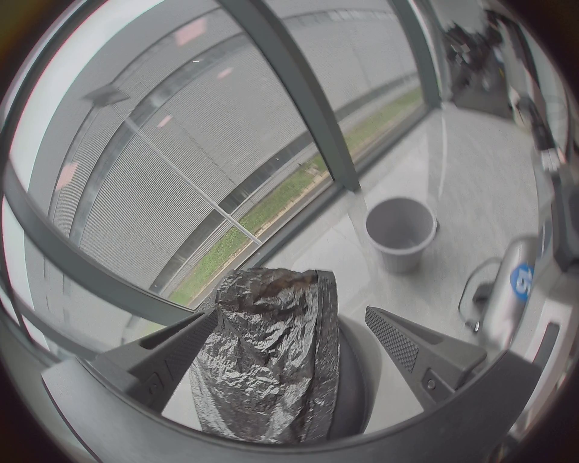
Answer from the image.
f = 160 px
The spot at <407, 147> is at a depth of 87.7 centimetres.
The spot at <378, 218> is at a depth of 53.5 centimetres.
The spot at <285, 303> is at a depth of 19.8 centimetres.
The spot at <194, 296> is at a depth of 97.7 centimetres.
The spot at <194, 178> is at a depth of 64.2 centimetres.
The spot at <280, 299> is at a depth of 20.1 centimetres.
